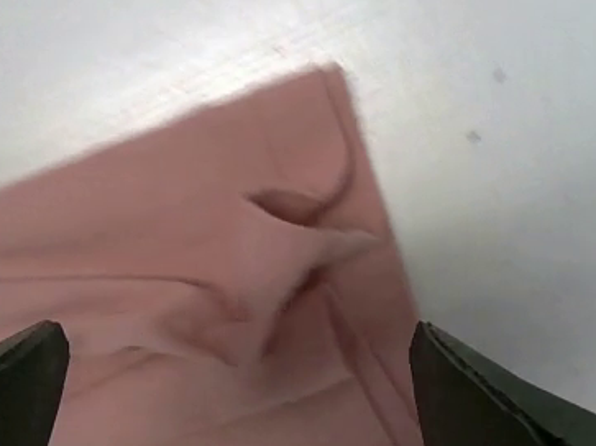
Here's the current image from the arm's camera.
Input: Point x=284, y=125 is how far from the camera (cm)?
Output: 23.2 cm
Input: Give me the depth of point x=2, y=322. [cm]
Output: 24.7 cm
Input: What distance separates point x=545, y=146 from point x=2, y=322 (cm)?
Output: 21.3 cm
